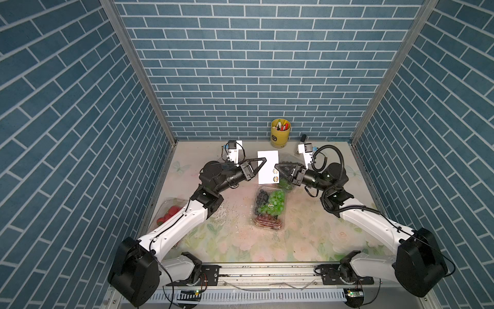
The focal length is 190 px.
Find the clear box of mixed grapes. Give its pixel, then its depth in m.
(270, 203), 0.872 m
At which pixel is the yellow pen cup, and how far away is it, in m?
(280, 130), 1.094 m
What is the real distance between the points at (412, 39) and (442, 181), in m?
0.593
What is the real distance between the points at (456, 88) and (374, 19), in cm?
40.0
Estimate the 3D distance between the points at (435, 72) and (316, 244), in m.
0.820
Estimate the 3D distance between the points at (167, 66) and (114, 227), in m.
0.741
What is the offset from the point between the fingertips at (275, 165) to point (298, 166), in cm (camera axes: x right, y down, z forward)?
7.4, 0.2, -3.1
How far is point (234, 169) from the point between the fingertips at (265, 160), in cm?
12.1
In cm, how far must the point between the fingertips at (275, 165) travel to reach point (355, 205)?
28.1
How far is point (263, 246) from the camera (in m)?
0.829
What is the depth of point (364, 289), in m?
0.736
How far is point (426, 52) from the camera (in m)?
0.753
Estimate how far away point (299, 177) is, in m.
0.626
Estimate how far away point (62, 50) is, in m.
0.547
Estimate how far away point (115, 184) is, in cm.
75.7
